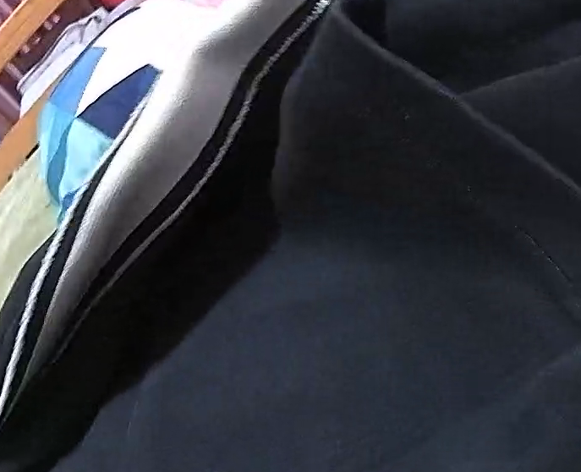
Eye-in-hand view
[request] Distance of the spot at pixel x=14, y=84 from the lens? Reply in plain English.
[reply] Roughly 2.030 m.
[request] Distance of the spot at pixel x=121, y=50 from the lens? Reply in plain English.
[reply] Roughly 0.443 m.
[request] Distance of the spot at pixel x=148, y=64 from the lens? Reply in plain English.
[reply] Roughly 0.427 m.
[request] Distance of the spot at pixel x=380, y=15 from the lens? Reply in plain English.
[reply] Roughly 0.147 m.
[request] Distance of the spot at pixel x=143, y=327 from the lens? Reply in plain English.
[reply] Roughly 0.195 m.
